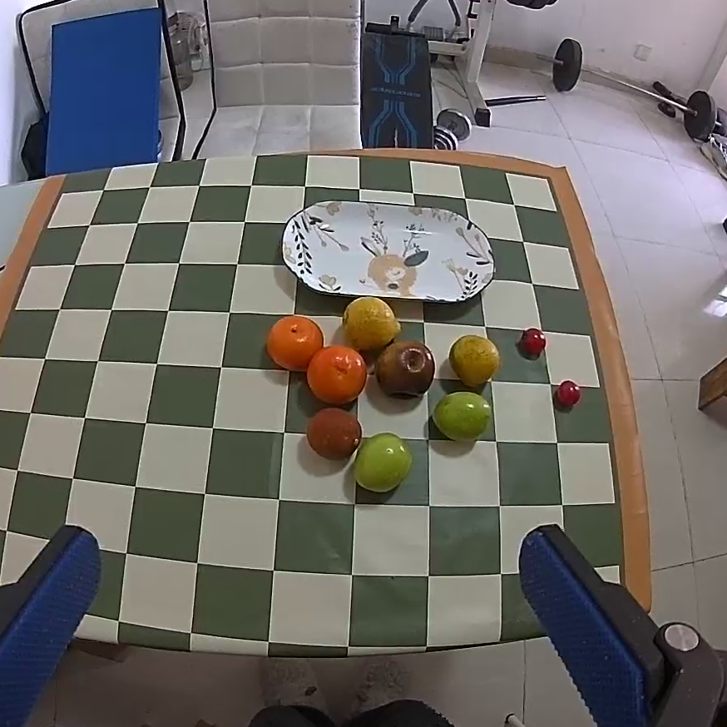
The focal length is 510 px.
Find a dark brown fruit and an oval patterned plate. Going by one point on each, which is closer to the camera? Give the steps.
Dark brown fruit: at (334, 432), depth ≈ 51.9 cm
Oval patterned plate: at (348, 248), depth ≈ 66.2 cm
Depths: 51.9 < 66.2
Answer: dark brown fruit
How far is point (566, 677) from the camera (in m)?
1.012
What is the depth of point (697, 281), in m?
1.550
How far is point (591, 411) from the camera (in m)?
0.568
